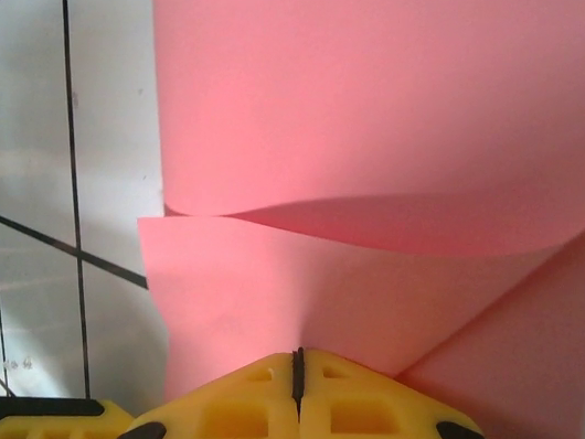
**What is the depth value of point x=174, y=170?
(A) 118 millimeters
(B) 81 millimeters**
(A) 118 millimeters

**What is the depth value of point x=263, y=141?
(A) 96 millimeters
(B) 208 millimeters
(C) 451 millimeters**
(A) 96 millimeters

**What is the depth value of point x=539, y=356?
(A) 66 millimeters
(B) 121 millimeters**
(A) 66 millimeters

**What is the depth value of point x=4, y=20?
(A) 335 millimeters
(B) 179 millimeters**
(B) 179 millimeters

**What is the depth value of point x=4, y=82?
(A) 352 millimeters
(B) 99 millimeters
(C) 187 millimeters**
(C) 187 millimeters

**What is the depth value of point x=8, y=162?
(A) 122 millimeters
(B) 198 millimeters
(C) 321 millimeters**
(B) 198 millimeters

